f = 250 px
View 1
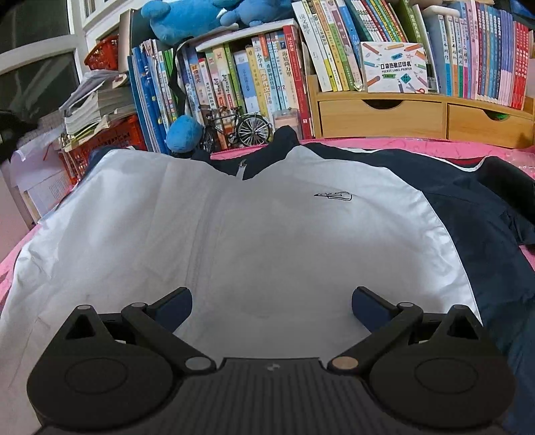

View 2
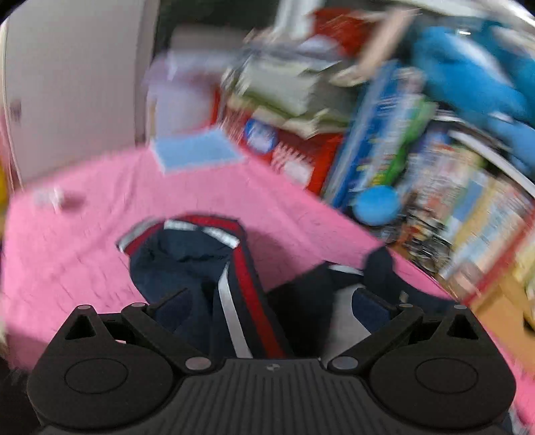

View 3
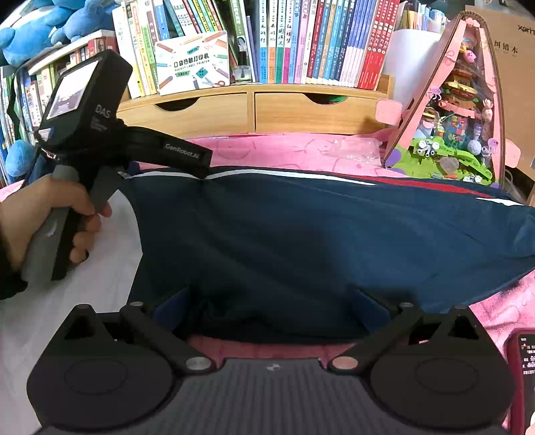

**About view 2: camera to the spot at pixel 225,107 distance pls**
It's roughly 51.4 centimetres from the lens.

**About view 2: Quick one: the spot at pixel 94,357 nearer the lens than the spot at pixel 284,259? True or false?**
true

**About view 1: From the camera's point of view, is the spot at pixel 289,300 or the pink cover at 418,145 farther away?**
The pink cover at 418,145 sits farther back.

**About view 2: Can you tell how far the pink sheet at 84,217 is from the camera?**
It's 30.3 centimetres away.

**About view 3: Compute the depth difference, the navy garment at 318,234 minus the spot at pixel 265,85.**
About -15.5 centimetres.

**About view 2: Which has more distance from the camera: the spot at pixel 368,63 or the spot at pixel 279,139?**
The spot at pixel 279,139 is deeper.

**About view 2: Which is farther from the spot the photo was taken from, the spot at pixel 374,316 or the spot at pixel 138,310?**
The spot at pixel 374,316.

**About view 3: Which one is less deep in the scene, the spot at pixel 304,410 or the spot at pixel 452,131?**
That's the spot at pixel 304,410.

